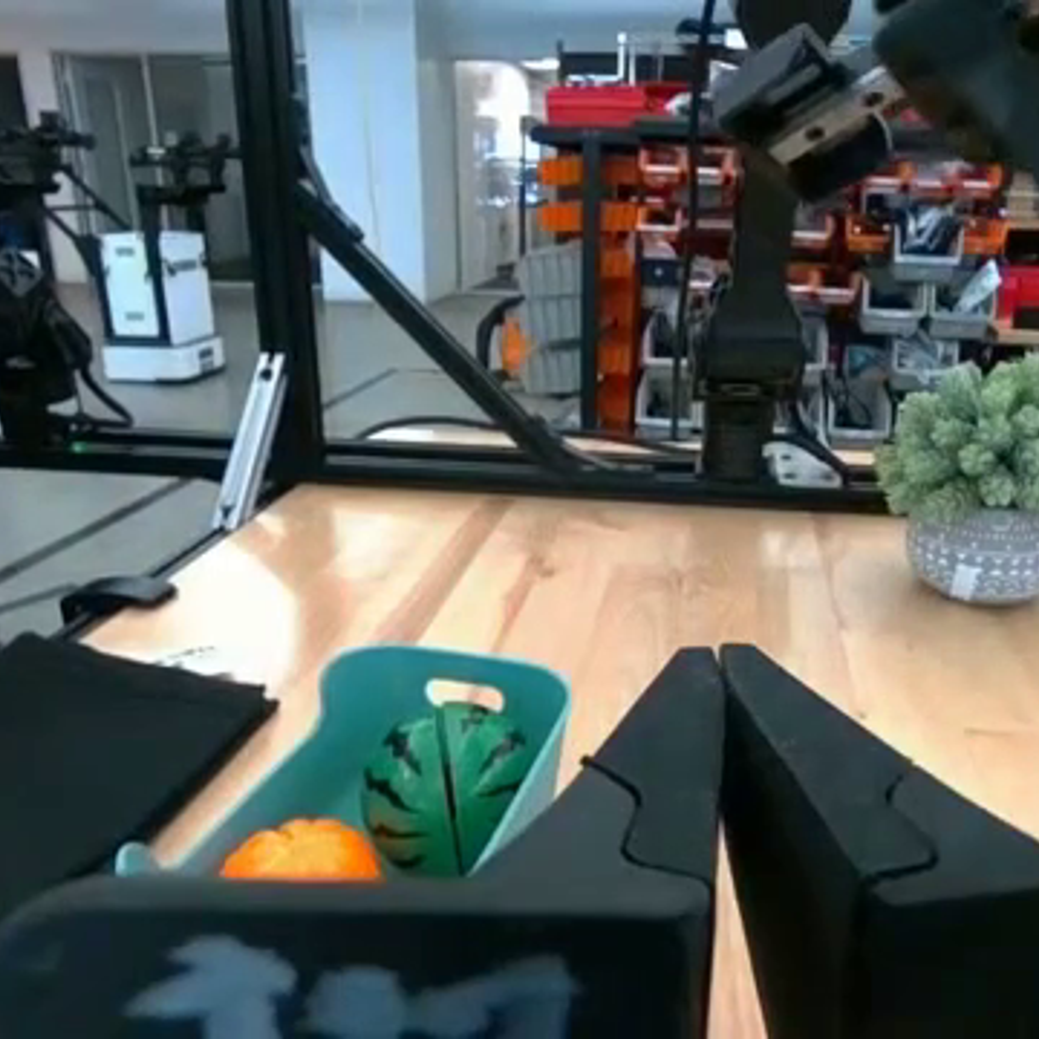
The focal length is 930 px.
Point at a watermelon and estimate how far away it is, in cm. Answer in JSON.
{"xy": [454, 760], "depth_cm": 31.7}
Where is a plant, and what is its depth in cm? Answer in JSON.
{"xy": [1011, 437], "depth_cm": 51.4}
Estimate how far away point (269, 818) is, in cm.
33.3
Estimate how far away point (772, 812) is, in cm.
7.7
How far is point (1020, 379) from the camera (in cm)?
53.4
